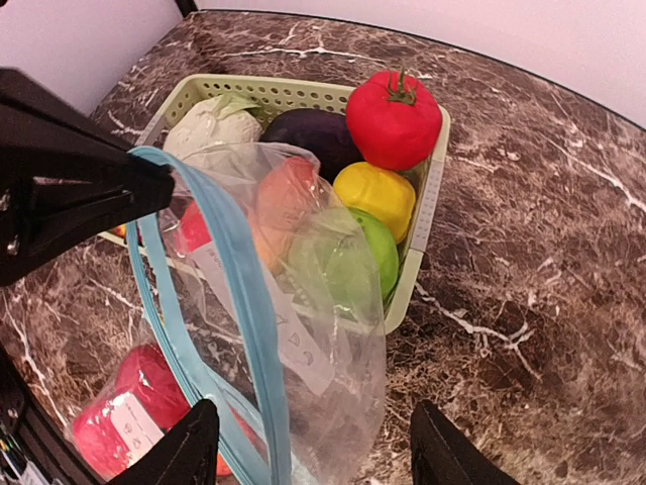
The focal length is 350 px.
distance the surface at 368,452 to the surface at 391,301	5.4 inches
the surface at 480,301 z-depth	11.3 inches
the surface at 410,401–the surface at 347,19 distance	22.3 inches
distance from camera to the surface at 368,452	9.9 inches
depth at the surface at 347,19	19.8 inches
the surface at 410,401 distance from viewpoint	10.5 inches
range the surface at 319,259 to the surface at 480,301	6.9 inches
